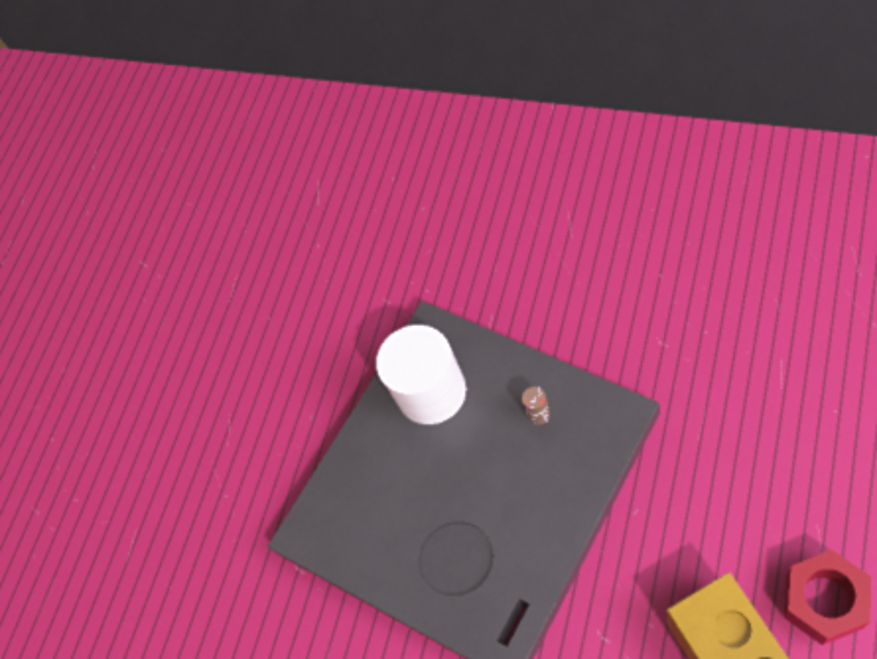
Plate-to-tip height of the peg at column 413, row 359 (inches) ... 1.7 inches
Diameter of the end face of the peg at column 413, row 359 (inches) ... 1.6 inches
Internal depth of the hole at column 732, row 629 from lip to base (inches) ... 0.2 inches
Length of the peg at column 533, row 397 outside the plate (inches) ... 0.9 inches
